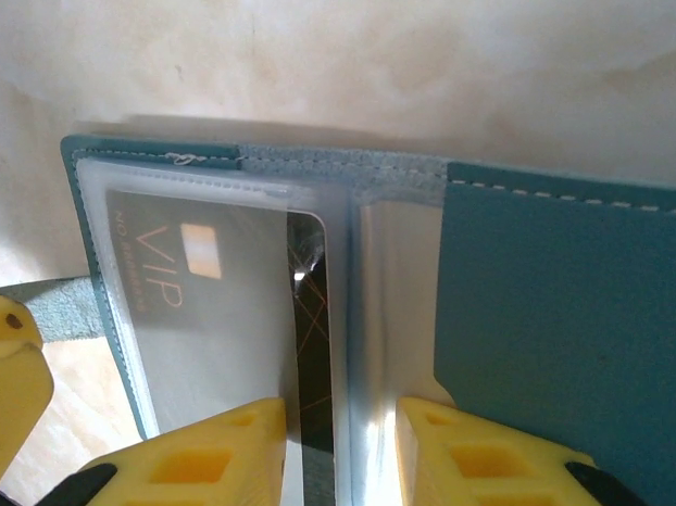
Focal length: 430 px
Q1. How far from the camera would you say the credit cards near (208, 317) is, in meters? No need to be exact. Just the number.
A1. 0.09

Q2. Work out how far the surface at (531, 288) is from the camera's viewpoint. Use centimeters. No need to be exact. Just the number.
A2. 7

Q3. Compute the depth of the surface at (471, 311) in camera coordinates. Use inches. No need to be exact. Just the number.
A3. 3

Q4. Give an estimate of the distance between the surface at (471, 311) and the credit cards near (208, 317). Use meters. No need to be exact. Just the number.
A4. 0.06

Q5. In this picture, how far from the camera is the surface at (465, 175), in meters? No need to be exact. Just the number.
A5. 0.07

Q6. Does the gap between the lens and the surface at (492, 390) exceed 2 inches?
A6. yes

